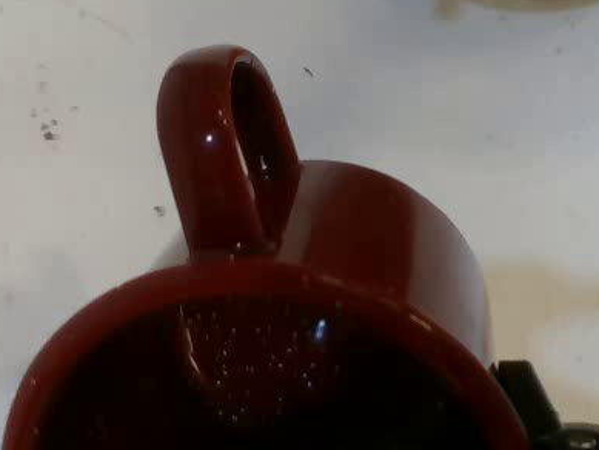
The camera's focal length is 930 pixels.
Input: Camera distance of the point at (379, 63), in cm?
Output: I'd estimate 38.4cm.
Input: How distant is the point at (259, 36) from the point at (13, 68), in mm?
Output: About 117mm, straight-line.
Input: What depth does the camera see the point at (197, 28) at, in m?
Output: It's roughly 0.406m from the lens.
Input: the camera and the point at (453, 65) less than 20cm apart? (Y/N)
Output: N
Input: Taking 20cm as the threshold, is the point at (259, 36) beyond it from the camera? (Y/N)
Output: Y
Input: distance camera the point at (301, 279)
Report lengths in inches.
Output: 5.1in.
